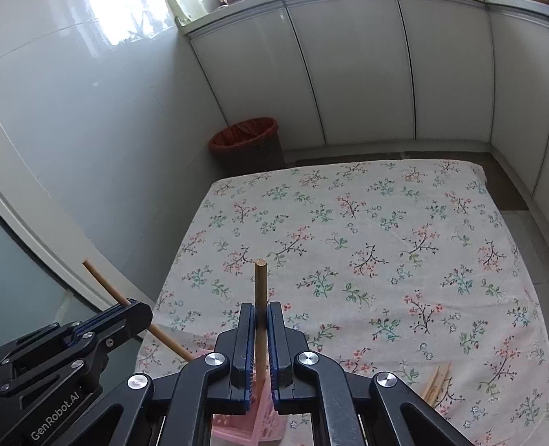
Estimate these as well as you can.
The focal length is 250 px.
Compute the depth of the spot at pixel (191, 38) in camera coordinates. Maybe 75.5 cm.
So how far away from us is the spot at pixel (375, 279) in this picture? Its depth is about 30.8 cm.
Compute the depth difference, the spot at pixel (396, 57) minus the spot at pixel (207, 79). Something like -19.9 cm.
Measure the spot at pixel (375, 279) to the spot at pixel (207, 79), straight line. About 97.2 cm, straight-line.
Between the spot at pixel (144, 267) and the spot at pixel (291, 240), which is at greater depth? Farther: the spot at pixel (144, 267)
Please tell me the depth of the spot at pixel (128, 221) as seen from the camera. The camera is 53.4 cm from the spot at pixel (128, 221).
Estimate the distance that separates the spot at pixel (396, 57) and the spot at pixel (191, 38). 76.7 cm or so.
